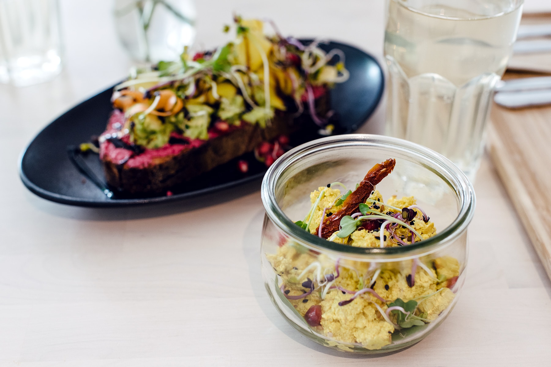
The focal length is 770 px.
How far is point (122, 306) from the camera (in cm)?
44.1
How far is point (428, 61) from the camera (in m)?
0.482
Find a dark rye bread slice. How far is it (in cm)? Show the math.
Pixel: (198, 157)
Edges: (112, 187), (327, 109)
Apparent size = sqrt((327 - 112)**2 + (187 - 109)**2) = 229 px
Actual size ~ 15.8 cm
Depth = focal length * actual size / apparent size = 770 * 15.8 / 229 = 53.1 cm
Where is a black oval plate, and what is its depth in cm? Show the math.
Pixel: (97, 112)
Edges: (22, 175), (380, 92)
Apparent size = sqrt((380 - 22)**2 + (175 - 92)**2) = 367 px
Actual size ~ 26.3 cm
Depth = focal length * actual size / apparent size = 770 * 26.3 / 367 = 55.2 cm
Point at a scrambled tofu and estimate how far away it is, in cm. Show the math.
Pixel: (363, 277)
Edges: (274, 269), (456, 276)
Apparent size = sqrt((456 - 274)**2 + (276 - 269)**2) = 182 px
Actual size ~ 8.9 cm
Depth = focal length * actual size / apparent size = 770 * 8.9 / 182 = 37.7 cm
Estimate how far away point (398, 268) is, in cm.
36.8
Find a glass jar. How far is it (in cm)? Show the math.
Pixel: (365, 265)
Edges: (362, 352), (367, 136)
Apparent size = sqrt((367 - 362)**2 + (352 - 136)**2) = 216 px
Actual size ~ 10.8 cm
Depth = focal length * actual size / apparent size = 770 * 10.8 / 216 = 38.5 cm
